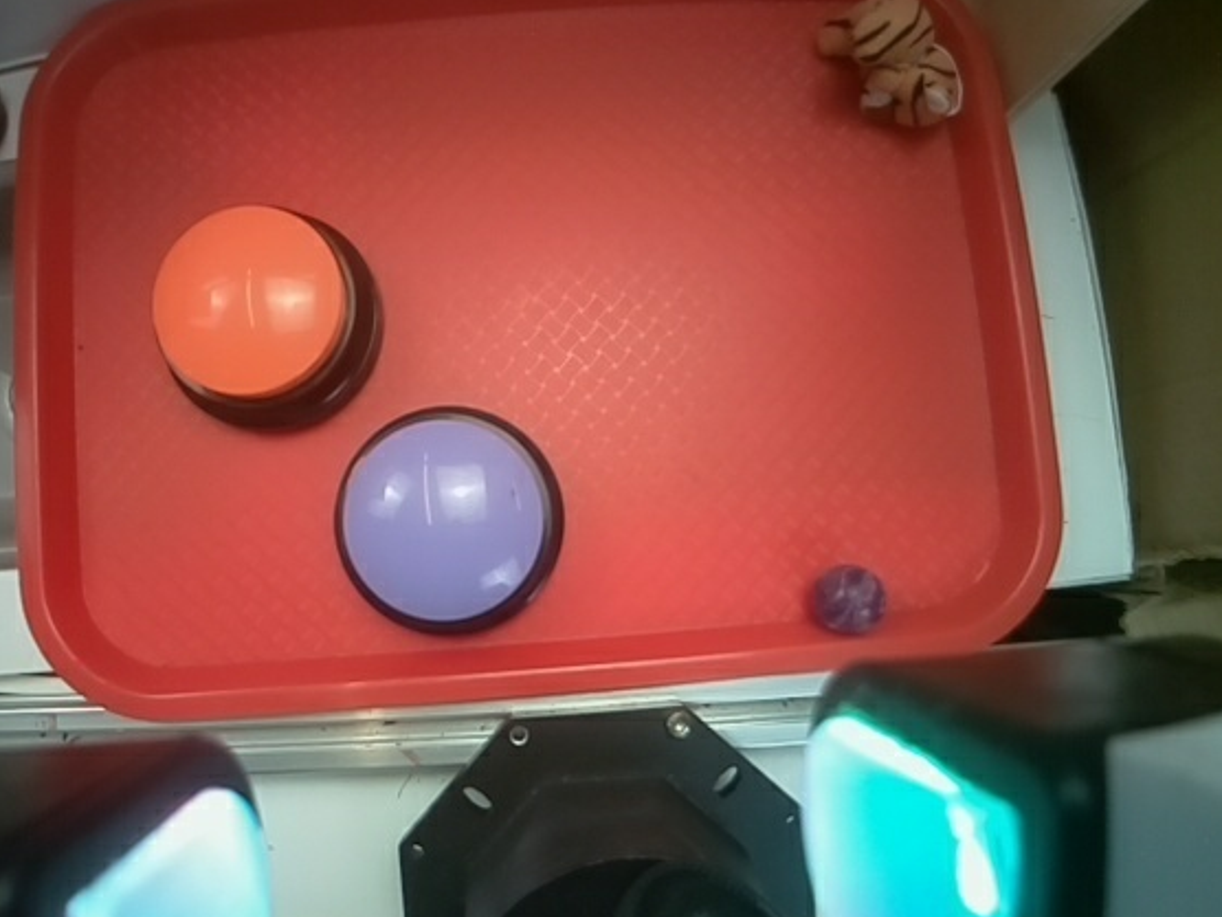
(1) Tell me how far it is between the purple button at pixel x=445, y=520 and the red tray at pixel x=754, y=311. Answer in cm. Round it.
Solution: 15 centimetres.
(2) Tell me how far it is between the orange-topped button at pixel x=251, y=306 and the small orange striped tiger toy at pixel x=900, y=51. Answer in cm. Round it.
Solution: 26 centimetres.
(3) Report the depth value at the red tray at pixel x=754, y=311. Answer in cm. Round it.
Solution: 30 centimetres.
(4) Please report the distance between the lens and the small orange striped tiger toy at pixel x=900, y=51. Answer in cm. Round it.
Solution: 26 centimetres.
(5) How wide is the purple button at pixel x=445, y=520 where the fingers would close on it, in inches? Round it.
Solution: 3 inches.
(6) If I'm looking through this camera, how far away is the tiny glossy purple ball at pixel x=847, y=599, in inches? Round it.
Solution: 10 inches.
